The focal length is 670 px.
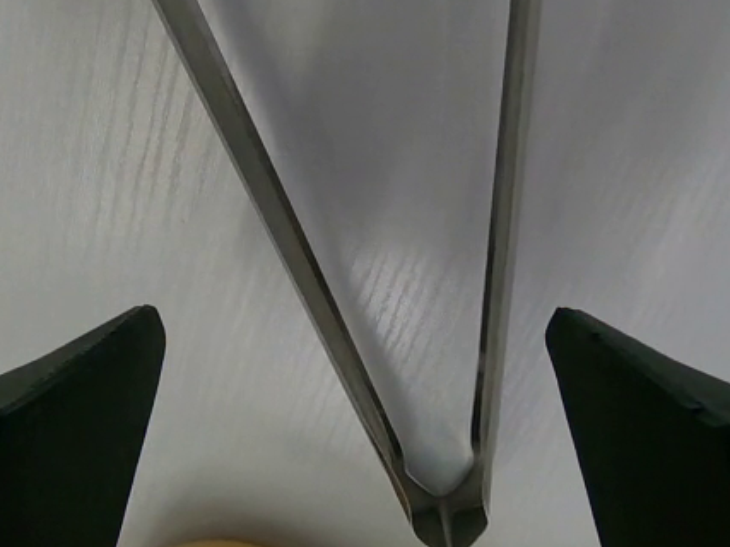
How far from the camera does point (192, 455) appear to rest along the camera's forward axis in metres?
0.21

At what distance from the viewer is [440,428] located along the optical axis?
0.20 metres

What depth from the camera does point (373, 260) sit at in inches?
7.07

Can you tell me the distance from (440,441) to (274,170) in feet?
0.31

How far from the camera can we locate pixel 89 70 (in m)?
0.16

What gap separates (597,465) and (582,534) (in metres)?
0.10

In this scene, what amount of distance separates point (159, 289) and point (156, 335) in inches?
1.64

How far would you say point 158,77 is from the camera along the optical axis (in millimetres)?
163

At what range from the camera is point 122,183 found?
6.88 inches

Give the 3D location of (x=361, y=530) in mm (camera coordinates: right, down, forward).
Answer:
(-1, 83, 218)

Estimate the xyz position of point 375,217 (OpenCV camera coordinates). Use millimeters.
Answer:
(3, -15, 175)

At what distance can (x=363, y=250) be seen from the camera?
179 mm

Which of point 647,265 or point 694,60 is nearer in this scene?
point 694,60

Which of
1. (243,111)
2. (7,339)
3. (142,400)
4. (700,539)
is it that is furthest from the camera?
(7,339)

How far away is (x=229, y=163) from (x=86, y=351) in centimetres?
7.1

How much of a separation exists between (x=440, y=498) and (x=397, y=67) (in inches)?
5.16

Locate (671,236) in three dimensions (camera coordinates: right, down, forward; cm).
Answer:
(8.0, -1.0, 17.3)

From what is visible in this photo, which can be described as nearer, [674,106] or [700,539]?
[700,539]

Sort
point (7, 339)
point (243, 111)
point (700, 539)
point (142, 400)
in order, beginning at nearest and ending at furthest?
point (700, 539)
point (142, 400)
point (243, 111)
point (7, 339)

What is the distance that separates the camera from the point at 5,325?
0.638ft

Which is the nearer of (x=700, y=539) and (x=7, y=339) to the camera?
(x=700, y=539)

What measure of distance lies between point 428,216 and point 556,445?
8.2 centimetres

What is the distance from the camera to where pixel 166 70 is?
16.2 centimetres
